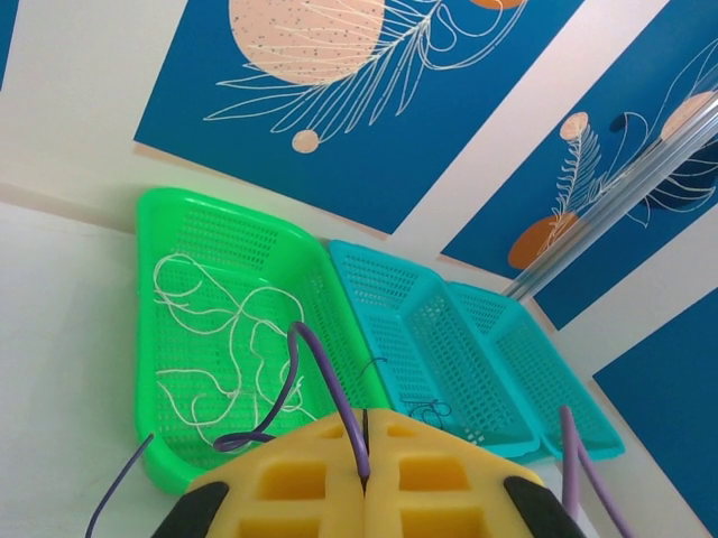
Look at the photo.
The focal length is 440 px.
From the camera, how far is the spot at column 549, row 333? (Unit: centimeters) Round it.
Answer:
Roughly 93 cm from the viewpoint.
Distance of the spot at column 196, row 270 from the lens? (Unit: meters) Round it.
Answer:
Roughly 0.59 m.
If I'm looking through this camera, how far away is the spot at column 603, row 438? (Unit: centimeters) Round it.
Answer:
Maybe 77 cm.
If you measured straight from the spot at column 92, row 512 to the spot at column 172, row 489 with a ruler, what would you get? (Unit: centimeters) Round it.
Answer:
Around 6 cm.
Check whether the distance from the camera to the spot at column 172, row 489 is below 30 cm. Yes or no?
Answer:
No
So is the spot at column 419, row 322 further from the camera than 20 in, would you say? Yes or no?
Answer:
Yes
